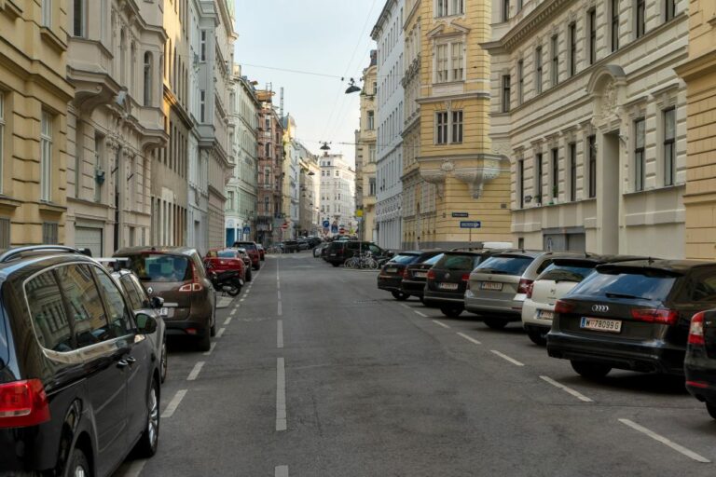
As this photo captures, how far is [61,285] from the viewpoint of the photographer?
5.21 m

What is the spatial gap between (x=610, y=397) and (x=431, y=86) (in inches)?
1693

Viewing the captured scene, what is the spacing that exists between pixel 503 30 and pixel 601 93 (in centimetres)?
1388

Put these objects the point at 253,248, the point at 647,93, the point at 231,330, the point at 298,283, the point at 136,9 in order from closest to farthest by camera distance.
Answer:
the point at 231,330, the point at 647,93, the point at 136,9, the point at 298,283, the point at 253,248

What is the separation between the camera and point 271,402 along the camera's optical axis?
9.84 meters

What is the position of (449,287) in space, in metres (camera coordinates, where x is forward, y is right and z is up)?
(21.50, 2.16, -1.15)

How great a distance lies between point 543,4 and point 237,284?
1502cm

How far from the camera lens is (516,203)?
37906 millimetres

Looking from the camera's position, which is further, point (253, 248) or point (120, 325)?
point (253, 248)

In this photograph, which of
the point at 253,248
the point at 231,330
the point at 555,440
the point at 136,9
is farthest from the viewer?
the point at 253,248

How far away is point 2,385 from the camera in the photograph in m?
4.19

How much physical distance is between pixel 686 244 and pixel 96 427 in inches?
722

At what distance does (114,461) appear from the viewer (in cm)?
574

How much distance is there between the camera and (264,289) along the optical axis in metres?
34.8

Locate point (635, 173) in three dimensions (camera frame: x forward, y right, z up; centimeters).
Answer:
(2594, 786, 184)

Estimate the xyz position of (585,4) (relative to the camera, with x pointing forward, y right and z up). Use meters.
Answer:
(30.02, 7.48, 7.69)

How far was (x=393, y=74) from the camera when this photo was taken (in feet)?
246

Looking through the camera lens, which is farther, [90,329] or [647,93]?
[647,93]

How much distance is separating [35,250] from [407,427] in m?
4.19

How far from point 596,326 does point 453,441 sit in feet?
11.8

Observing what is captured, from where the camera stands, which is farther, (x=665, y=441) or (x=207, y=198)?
(x=207, y=198)

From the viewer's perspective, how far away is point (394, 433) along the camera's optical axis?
814 centimetres

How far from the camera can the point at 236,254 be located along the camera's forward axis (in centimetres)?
3669
